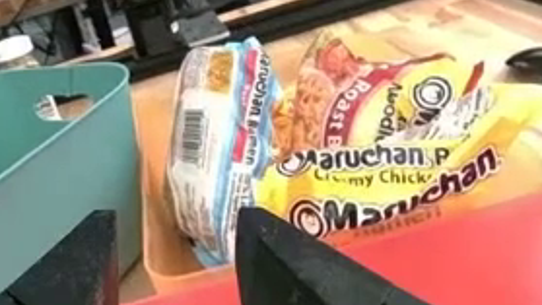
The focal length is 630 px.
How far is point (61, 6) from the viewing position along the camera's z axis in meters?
1.56

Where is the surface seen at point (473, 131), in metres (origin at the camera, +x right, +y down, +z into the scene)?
(0.083, -0.009, 0.293)

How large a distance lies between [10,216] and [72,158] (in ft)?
0.19

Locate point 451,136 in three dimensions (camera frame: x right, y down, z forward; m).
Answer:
(0.075, -0.007, 0.295)

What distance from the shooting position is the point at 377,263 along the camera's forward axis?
0.28 metres

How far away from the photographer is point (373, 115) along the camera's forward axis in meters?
0.37

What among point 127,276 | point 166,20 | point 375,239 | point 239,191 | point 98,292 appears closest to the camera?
point 98,292

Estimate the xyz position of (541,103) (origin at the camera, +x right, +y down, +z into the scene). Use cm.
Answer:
(10.7, -2.0, 28.7)

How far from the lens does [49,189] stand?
30.7 cm

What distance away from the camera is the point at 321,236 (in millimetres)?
280

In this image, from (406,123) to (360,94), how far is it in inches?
1.26

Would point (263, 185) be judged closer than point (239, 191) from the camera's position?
Yes

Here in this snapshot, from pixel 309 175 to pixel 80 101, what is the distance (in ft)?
0.73

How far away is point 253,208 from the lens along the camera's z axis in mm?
107

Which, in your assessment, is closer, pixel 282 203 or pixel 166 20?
pixel 282 203

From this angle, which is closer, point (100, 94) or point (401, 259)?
point (401, 259)

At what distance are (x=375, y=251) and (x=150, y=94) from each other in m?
0.47

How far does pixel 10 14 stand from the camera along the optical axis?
5.015 ft

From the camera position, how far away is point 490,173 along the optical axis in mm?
288

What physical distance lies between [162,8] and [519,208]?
20.73 inches

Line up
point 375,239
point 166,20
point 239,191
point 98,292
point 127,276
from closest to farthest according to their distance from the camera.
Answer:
1. point 98,292
2. point 375,239
3. point 239,191
4. point 127,276
5. point 166,20

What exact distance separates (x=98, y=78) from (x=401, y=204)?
22.8cm

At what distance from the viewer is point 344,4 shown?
798mm
